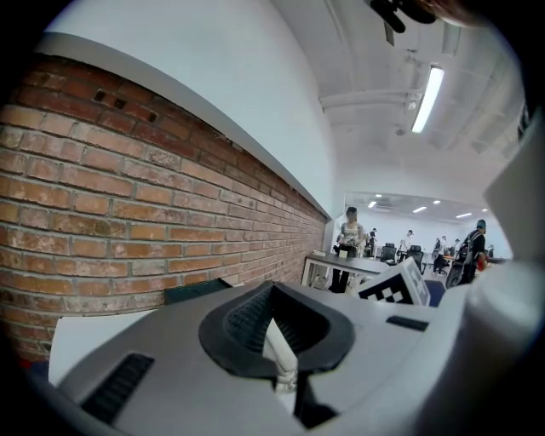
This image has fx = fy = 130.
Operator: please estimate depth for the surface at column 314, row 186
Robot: 124 cm
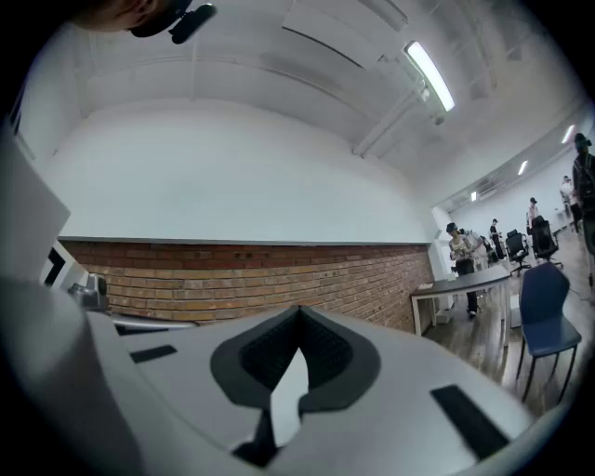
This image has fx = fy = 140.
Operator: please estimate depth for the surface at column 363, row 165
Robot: 182 cm
